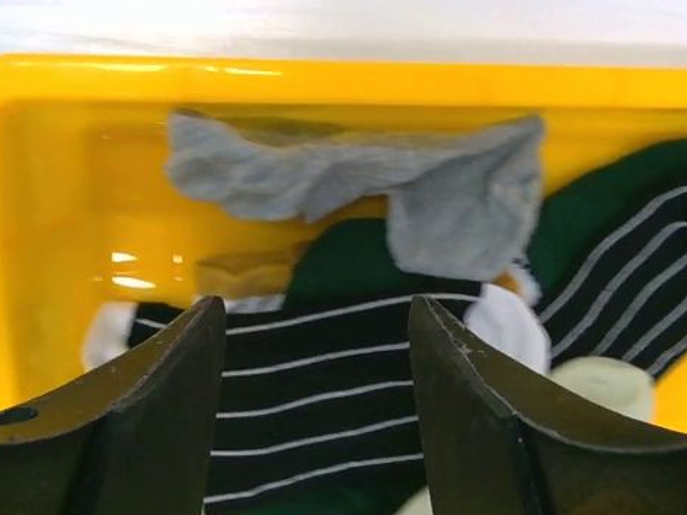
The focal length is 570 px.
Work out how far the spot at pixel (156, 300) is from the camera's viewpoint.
Roughly 21.9 cm
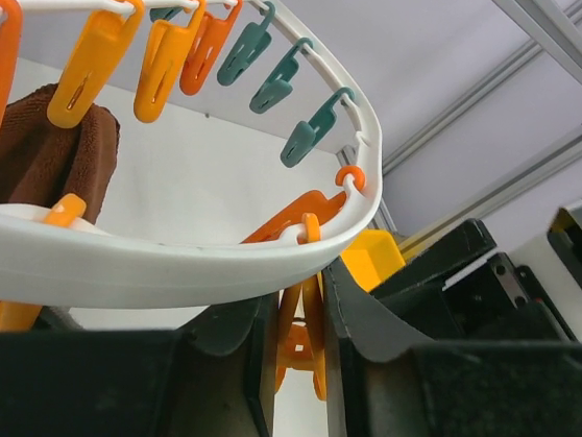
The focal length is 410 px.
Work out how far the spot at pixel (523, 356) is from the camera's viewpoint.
Roughly 3.5 cm
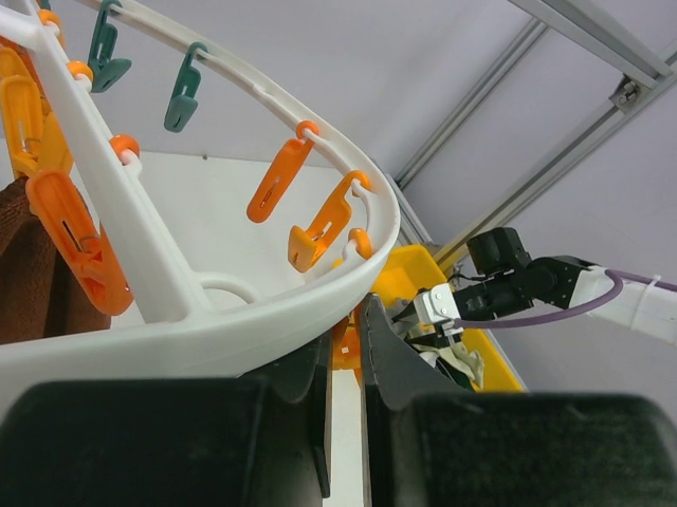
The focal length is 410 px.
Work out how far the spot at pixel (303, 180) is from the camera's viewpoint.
Roughly 83.7 cm
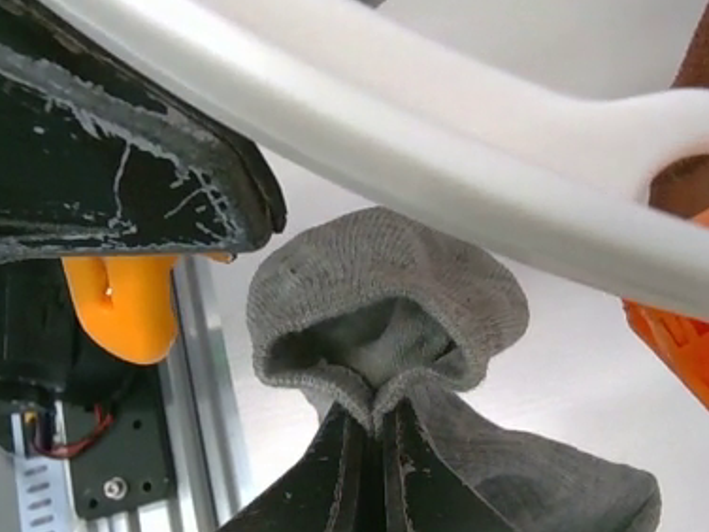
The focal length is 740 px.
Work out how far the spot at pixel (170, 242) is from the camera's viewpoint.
Roughly 7.3 cm
